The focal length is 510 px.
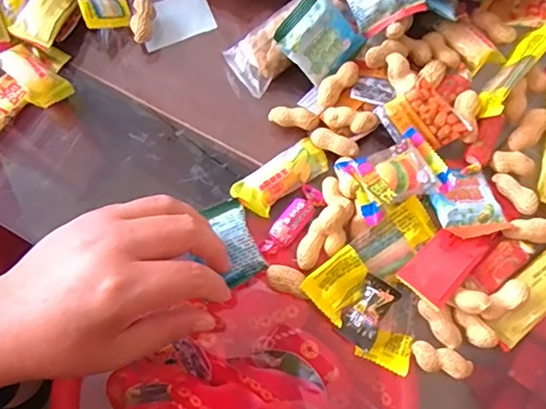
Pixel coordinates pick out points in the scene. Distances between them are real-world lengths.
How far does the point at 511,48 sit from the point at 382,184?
0.158 m

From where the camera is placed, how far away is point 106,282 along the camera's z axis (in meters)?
0.267

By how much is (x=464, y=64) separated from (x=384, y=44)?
0.212 feet

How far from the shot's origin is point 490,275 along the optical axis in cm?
33.1

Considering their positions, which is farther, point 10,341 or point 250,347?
point 250,347

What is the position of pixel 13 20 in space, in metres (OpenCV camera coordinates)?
(-0.201, -0.142, 0.392)

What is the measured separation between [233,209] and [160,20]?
0.175m

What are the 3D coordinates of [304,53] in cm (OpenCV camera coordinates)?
(2.2, -10.8, 36.1)

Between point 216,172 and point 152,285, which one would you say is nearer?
point 152,285

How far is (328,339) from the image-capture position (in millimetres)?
544

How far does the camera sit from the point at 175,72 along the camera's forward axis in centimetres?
40.5

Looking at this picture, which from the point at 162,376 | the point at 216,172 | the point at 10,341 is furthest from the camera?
the point at 162,376

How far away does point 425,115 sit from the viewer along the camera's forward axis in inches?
13.54

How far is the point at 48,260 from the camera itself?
0.287 metres

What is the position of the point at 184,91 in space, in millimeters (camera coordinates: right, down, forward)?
(-69, -89, 398)

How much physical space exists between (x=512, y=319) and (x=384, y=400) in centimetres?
25.9

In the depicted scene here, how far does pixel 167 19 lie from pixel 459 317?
0.315 m

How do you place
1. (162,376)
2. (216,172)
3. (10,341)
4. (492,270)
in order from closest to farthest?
(10,341)
(492,270)
(216,172)
(162,376)

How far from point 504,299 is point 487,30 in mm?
199

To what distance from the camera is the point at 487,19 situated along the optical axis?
1.241 feet

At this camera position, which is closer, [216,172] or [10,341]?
[10,341]

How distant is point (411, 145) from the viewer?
0.338 m

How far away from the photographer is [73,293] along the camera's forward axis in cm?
26.8
